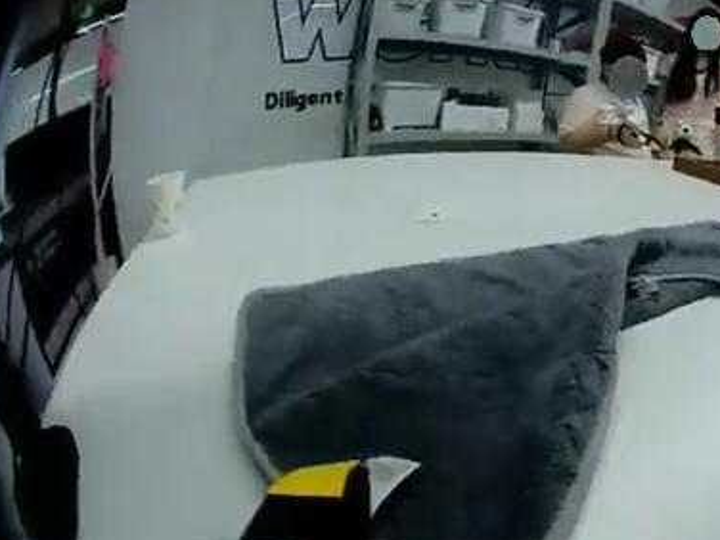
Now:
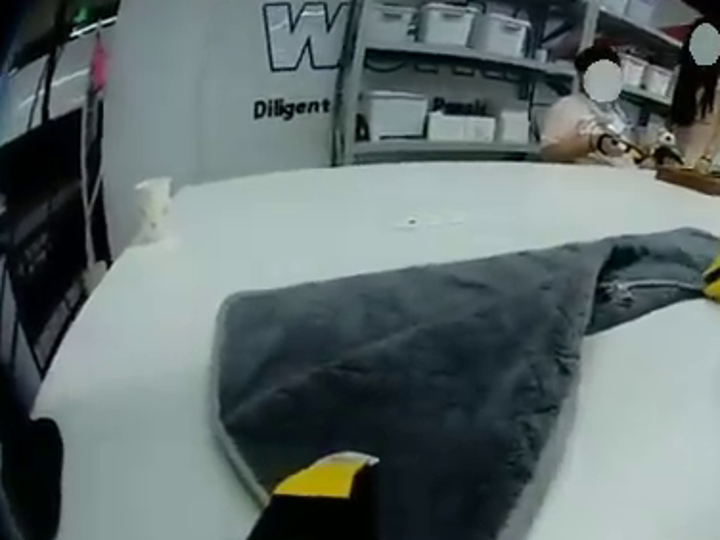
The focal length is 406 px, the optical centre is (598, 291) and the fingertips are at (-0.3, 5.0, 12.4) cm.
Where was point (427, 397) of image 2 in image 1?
[465, 399]
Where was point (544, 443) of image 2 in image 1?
[586, 443]
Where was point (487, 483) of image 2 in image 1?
[533, 487]
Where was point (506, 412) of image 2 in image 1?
[546, 414]
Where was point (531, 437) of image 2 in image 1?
[573, 437]
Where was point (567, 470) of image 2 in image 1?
[606, 473]
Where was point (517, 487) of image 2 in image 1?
[562, 490]
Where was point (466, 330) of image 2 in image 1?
[501, 329]
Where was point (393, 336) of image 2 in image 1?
[427, 335]
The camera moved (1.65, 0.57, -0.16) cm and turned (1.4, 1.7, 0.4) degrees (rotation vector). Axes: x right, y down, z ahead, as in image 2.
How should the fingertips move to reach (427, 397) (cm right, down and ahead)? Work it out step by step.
In image 1: (465, 399)
Lens distortion: too large to triangulate
Depth ≈ 21.5 cm
Right of the camera ≈ -9.9 cm
Down from the camera ≈ 6.1 cm
From the fingertips = (right, down, depth) − fingertips = (-9.9, 6.1, 21.5) − (-0.3, 5.0, 12.4) = (-9.6, 1.1, 9.1) cm
Would the fingertips close on that exact spot? no
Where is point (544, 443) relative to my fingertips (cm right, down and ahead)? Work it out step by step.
In image 1: (586, 443)
Lens distortion: too large to triangulate
Depth ≈ 20.4 cm
Right of the camera ≈ -2.9 cm
Down from the camera ≈ 8.1 cm
From the fingertips = (right, down, depth) − fingertips = (-2.9, 8.1, 20.4) − (-0.3, 5.0, 12.4) = (-2.6, 3.1, 8.0) cm
Would the fingertips close on that exact spot? no
